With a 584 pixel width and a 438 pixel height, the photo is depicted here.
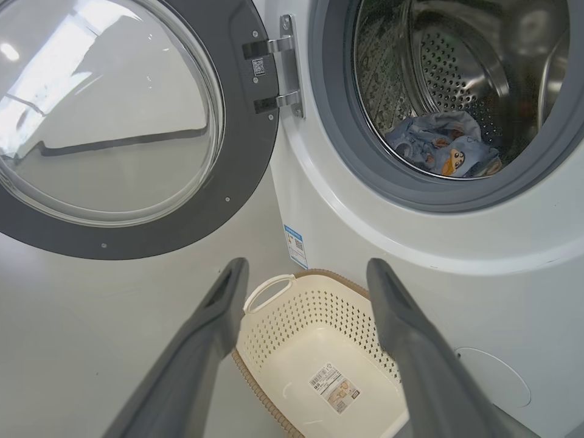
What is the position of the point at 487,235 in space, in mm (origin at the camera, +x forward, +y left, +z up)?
(321, -215, -18)

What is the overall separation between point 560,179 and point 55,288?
1.059 meters

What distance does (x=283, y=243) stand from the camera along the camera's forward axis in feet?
2.670

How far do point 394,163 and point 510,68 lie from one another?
0.283 meters

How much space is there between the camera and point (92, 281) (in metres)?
0.803

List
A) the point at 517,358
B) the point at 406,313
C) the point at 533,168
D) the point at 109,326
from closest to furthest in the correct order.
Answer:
the point at 406,313 → the point at 533,168 → the point at 517,358 → the point at 109,326

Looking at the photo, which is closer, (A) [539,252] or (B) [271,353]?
(A) [539,252]

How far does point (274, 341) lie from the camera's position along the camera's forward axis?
556 mm

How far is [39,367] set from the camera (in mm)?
607

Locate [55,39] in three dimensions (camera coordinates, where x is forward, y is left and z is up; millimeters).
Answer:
(290, 239, 180)

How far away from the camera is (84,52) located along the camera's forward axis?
0.303 meters

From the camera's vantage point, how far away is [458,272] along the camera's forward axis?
35.4cm

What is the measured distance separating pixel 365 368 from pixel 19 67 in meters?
0.612

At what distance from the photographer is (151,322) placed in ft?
2.177

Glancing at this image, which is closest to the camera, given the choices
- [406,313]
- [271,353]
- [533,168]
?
[406,313]

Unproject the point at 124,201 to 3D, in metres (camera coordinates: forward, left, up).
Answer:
(0.371, 0.209, 0.022)

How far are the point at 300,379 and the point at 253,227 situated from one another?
476 mm

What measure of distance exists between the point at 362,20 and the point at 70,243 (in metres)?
0.512

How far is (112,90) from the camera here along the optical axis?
0.327 metres

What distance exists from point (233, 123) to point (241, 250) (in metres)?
0.451

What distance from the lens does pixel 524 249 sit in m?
0.290

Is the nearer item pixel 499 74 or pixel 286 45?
pixel 286 45
